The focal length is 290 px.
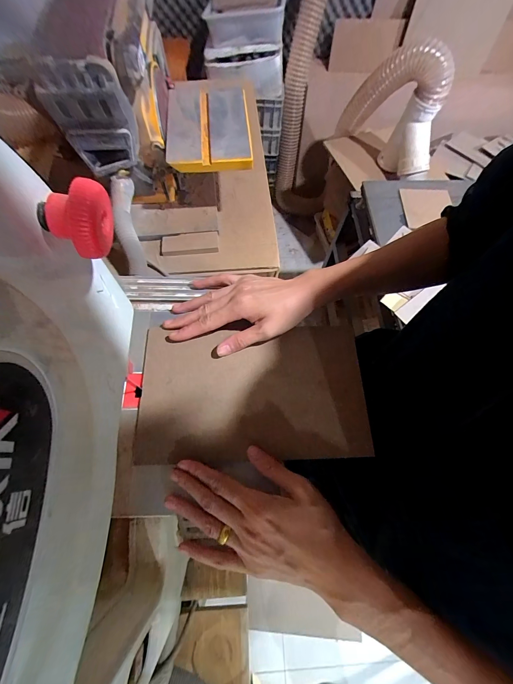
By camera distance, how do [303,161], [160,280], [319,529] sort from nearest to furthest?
[319,529]
[160,280]
[303,161]

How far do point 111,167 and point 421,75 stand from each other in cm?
119.3

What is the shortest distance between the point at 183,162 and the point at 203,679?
0.857 m

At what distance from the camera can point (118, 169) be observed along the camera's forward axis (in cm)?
53.7

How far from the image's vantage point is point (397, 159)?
126.8cm

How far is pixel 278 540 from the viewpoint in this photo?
0.820ft

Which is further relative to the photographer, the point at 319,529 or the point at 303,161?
the point at 303,161

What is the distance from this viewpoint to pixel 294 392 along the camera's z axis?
32.8 centimetres

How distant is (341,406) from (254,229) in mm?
456

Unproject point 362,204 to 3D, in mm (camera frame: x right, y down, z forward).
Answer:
(355, -463, 974)

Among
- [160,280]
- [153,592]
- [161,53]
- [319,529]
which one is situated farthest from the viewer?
[161,53]

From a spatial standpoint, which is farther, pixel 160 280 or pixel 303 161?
pixel 303 161

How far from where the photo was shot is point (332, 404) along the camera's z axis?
325 millimetres

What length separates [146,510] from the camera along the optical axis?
283 mm

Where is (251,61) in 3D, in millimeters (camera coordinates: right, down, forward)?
(-21, -1183, 1223)

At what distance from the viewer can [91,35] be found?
1.279ft

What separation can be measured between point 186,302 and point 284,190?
1.659 m

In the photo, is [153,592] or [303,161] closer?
[153,592]

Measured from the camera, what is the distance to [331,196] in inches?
58.28

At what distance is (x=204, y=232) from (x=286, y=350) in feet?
1.276

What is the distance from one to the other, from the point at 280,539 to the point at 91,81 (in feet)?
2.003

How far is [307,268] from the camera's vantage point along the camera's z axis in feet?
5.371

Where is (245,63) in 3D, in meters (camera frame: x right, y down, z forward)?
(-0.047, -1.171, 1.219)
